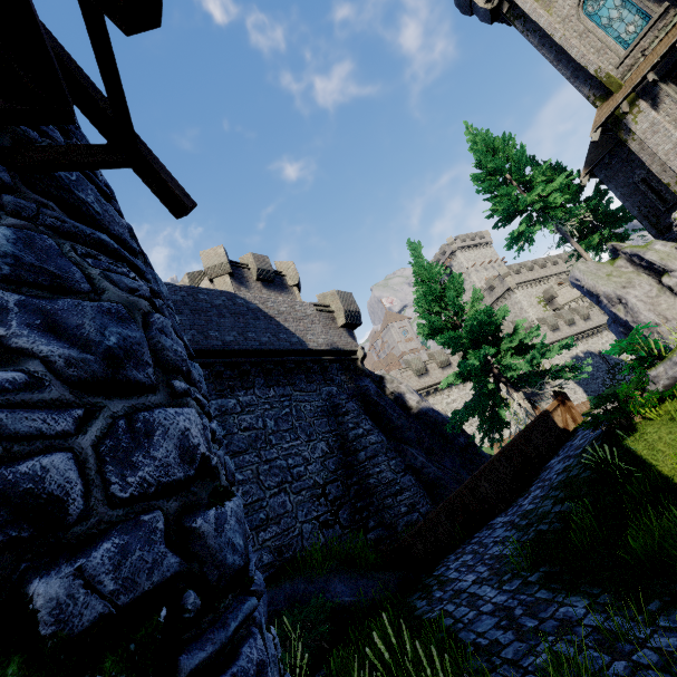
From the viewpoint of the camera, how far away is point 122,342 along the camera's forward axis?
184cm

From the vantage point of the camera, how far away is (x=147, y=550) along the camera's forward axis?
4.79 ft

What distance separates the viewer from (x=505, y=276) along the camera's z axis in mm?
57399

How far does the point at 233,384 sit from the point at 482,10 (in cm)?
2712

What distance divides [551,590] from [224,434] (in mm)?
8575

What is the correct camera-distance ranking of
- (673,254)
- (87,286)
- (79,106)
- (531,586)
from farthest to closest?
(673,254), (531,586), (79,106), (87,286)

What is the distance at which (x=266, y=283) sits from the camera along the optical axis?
72.0 feet

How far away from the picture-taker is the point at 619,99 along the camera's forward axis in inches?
675

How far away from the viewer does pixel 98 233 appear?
101 inches

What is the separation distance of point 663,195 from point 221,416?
24568 mm

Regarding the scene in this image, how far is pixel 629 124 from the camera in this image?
17.1m

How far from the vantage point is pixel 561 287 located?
55.6 meters

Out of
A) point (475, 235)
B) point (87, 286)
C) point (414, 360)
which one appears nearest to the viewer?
point (87, 286)

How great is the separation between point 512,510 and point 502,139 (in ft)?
73.2

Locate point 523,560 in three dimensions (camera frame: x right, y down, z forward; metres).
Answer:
(3.43, 4.11, 6.62)

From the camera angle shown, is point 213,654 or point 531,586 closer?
point 213,654

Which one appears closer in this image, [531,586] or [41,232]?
[41,232]

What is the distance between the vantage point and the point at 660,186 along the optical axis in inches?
750

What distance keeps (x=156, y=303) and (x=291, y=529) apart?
32.9ft

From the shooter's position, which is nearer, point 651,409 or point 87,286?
point 87,286

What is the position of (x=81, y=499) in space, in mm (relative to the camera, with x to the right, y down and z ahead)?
(-970, 608, 1349)

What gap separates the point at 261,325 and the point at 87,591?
12.6m

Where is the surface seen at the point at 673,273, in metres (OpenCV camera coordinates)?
(14.28, -2.76, 15.24)
